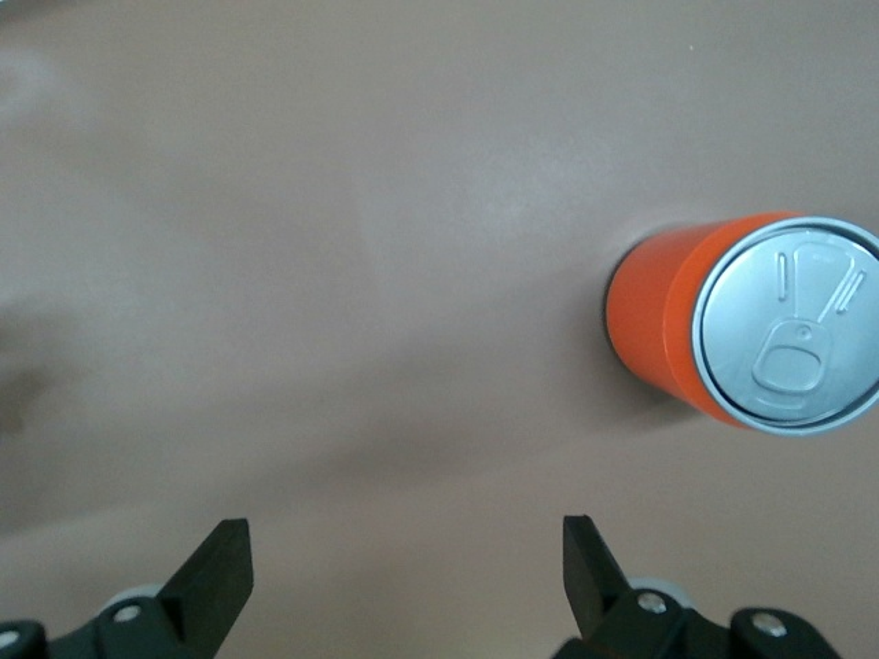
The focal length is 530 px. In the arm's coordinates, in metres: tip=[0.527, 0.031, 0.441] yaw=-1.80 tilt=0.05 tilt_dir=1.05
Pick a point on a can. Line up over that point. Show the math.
Can: pixel (746, 316)
Spot straight below the gripper: (448, 344)
Error right in the picture ≈ 0.229 m
Error up in the picture ≈ 0.044 m
Picture right, in the arm's axes = (cos(yaw), sin(yaw)) = (cos(-1.80), sin(-1.80)) = (-0.227, -0.974)
Picture up, in the arm's axes = (-sin(yaw), cos(yaw)) = (0.974, -0.227)
Move = error right · picture right + error up · picture up = 0.229 · (-0.227, -0.974) + 0.044 · (0.974, -0.227) = (-0.009, -0.233) m
New position = tip + move = (0.527, 0.031) + (-0.009, -0.233) = (0.518, -0.202) m
Length of the move = √((-0.009)² + (-0.233)²) = 0.233 m
Lined up already (within 0.02 m)? 0.233 ≥ 0.02, so no
